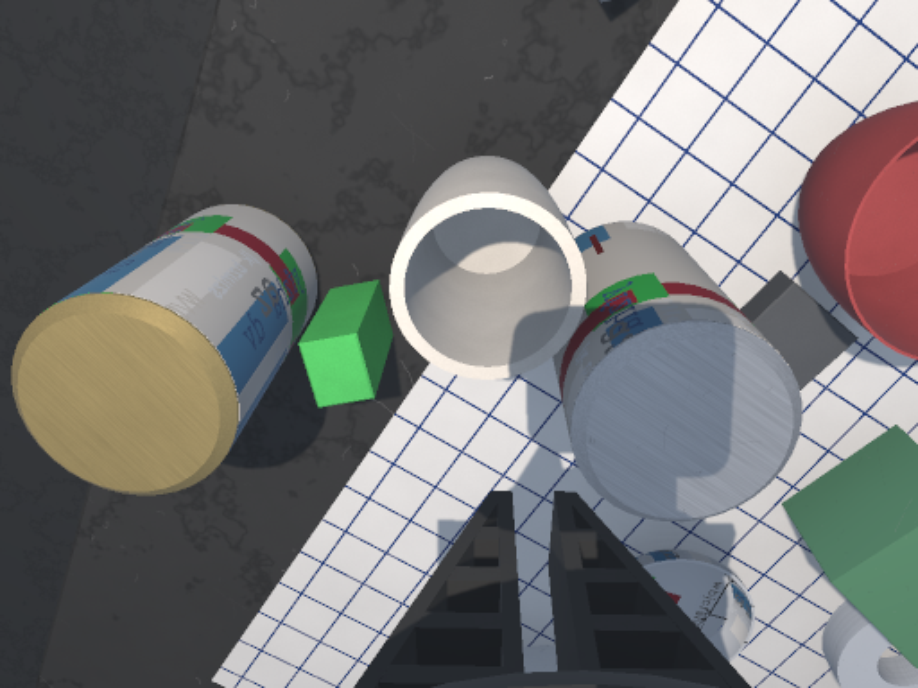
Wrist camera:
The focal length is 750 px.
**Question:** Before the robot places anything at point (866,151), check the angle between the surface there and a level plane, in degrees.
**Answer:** About 87 deg.

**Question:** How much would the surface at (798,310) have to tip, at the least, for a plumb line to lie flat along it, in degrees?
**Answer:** About 90 deg.

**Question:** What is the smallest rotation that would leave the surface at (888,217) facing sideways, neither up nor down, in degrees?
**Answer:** About 90 deg.

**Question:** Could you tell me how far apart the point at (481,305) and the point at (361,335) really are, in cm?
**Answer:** About 4.9 cm.

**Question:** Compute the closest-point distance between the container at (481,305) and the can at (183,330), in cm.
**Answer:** About 4.5 cm.

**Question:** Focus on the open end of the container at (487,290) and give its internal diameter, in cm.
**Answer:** About 5.1 cm.

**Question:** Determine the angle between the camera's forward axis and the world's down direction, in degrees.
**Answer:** About 23 deg.

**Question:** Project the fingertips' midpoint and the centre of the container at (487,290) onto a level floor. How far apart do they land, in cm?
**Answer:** About 0.9 cm.

